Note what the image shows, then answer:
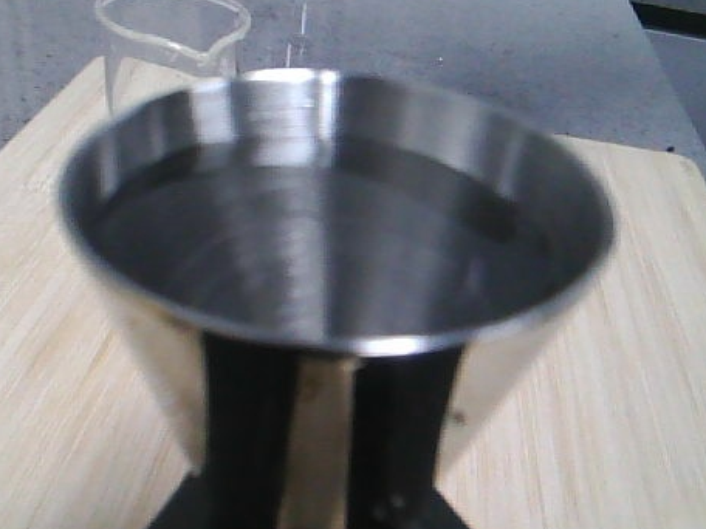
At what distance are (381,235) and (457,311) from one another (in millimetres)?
15

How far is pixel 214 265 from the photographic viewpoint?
0.098 m

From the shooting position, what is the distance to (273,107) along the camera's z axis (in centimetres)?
10.5

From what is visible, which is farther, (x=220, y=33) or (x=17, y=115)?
(x=17, y=115)

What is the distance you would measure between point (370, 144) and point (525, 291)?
0.032 metres

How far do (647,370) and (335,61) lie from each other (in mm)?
272

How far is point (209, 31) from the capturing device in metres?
0.266

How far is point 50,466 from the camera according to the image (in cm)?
17.4

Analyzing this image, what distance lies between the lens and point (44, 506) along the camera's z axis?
0.165 m

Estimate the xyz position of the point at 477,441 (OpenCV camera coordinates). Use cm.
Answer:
(3.2, 4.6, 20.1)

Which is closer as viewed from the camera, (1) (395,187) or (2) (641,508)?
(1) (395,187)

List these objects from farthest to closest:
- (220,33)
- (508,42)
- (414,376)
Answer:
(508,42) > (220,33) > (414,376)

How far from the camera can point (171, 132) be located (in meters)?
0.090

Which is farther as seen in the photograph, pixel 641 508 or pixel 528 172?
pixel 641 508

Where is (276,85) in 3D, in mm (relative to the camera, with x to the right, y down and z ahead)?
(-11, -25, 105)

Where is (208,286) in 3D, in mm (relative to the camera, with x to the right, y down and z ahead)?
(-19, 3, 98)

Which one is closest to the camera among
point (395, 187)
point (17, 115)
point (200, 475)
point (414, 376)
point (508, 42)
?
point (414, 376)

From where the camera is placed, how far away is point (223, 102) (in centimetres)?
9.9

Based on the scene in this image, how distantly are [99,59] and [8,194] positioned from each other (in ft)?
0.392

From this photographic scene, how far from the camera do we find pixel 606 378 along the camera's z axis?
230 mm

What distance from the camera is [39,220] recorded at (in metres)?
0.248

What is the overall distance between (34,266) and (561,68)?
361 millimetres

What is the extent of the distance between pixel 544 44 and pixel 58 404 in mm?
424
